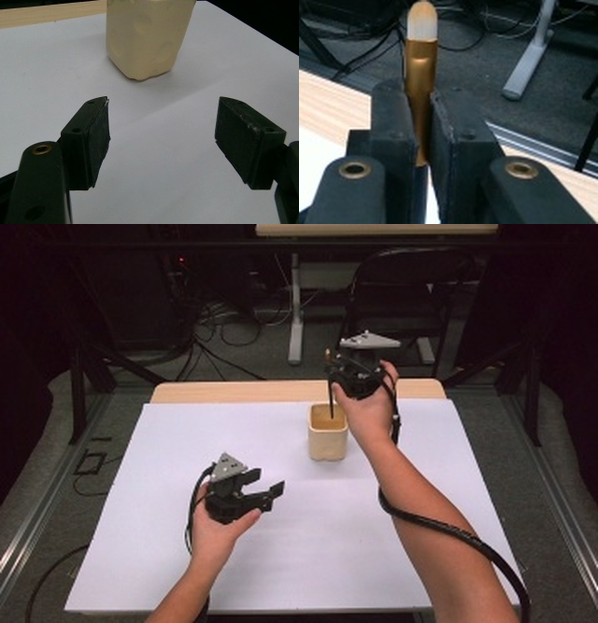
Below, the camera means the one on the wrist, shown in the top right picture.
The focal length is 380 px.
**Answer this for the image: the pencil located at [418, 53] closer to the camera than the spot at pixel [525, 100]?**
yes

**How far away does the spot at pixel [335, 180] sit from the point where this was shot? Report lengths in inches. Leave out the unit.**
2.6

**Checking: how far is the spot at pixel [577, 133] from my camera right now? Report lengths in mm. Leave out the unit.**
1382

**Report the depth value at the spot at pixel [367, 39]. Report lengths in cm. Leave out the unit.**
168.0

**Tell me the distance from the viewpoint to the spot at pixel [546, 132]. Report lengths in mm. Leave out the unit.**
1372

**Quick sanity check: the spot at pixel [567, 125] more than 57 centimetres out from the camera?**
yes

